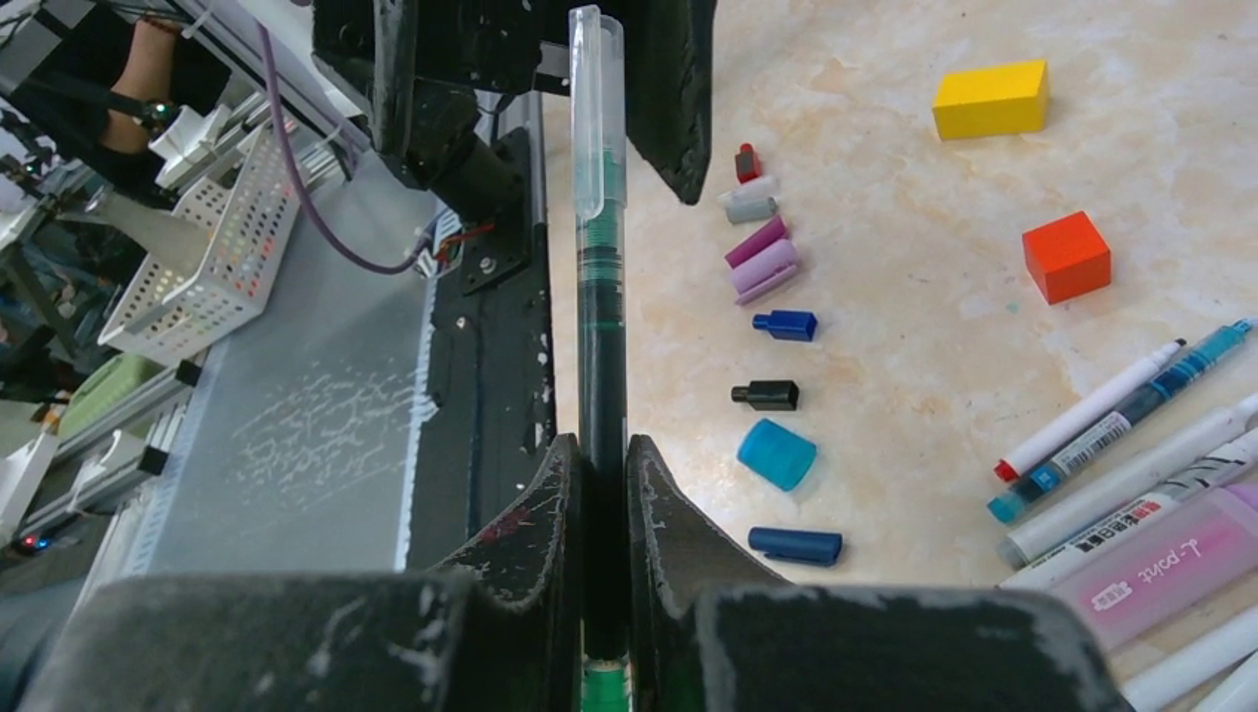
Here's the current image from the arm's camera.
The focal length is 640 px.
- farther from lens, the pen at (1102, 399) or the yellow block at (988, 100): The yellow block.
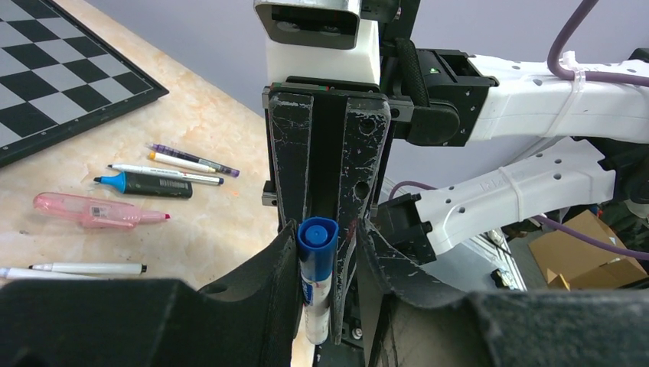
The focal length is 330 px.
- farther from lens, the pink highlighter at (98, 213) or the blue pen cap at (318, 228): The pink highlighter.
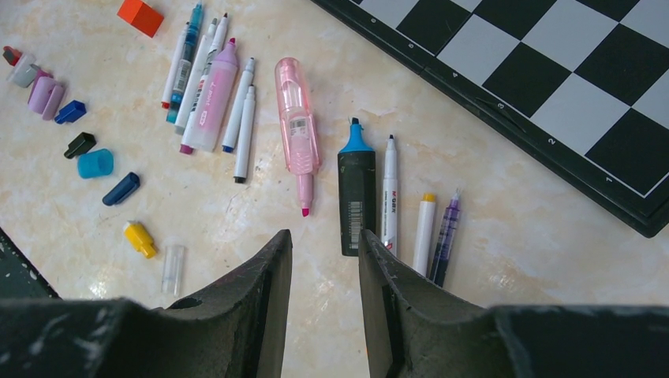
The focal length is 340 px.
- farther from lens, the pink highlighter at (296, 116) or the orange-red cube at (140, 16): The orange-red cube.
